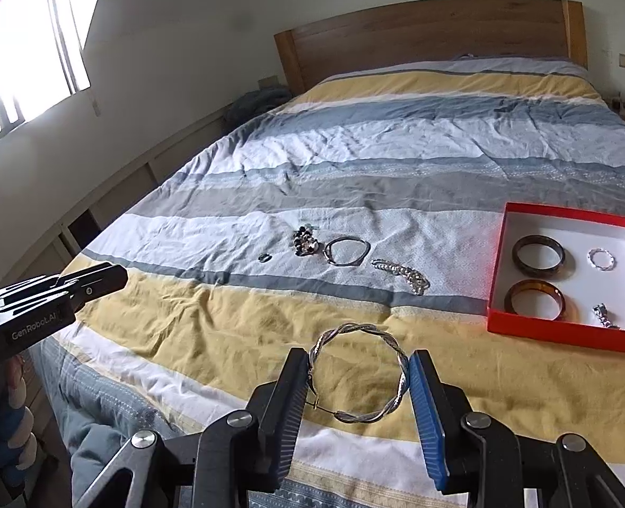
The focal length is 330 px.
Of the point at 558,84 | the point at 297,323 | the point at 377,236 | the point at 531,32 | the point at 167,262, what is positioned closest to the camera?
the point at 297,323

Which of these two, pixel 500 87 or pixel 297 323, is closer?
pixel 297 323

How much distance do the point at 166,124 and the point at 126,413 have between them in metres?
1.83

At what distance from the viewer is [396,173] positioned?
0.67 meters

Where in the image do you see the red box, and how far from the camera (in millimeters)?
(571, 332), 237 millimeters

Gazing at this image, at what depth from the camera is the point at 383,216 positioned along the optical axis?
21.05 inches

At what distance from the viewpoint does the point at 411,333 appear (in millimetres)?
329

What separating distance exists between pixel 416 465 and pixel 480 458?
0.689 ft

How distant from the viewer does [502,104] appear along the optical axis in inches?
37.13

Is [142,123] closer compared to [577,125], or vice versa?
[577,125]

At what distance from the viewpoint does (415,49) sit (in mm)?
1522

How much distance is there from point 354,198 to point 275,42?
5.959 feet

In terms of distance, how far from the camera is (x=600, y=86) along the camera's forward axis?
43.99 inches

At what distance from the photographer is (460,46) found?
1395mm

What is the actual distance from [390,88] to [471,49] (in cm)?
61.3

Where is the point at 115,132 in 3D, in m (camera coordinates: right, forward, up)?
(-1.077, 1.437, 0.652)

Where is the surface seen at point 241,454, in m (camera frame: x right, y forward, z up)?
(-0.019, 0.067, -0.047)

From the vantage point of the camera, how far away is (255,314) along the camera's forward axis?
17.08 inches

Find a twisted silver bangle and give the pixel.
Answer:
(359, 373)

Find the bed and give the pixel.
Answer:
(223, 332)
